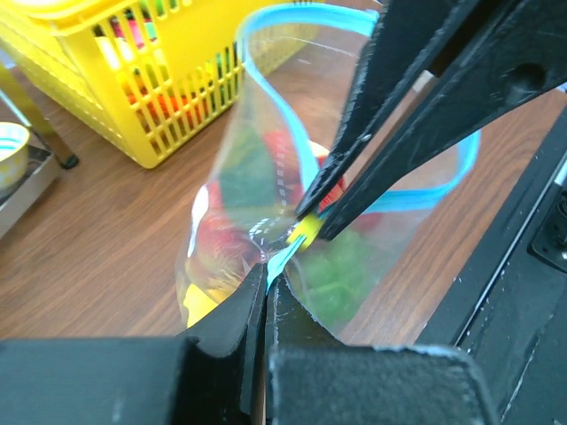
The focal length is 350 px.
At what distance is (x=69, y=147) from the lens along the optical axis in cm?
46.8

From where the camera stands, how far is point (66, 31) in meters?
0.24

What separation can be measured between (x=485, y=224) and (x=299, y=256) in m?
0.38

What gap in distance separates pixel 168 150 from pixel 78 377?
0.45 metres

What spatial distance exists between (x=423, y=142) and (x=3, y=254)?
0.47 meters

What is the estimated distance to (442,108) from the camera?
0.09 m

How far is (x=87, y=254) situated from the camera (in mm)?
394

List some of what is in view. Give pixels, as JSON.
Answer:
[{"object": "zipper", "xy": [301, 10]}]

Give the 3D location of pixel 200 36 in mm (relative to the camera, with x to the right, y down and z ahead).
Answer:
(-95, -192, 367)

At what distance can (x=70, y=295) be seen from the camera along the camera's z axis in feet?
1.22

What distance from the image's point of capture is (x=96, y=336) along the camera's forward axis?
35.1cm

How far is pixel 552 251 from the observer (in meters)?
0.41

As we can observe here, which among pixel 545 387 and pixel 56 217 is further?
pixel 56 217

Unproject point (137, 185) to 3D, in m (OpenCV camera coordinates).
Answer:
(-0.195, -0.039, 0.443)

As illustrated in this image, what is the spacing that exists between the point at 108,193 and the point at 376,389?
47.1cm

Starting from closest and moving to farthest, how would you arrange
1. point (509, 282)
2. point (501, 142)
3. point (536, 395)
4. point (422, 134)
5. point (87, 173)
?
point (422, 134) < point (536, 395) < point (509, 282) < point (87, 173) < point (501, 142)

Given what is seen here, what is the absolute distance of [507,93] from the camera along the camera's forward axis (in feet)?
0.27
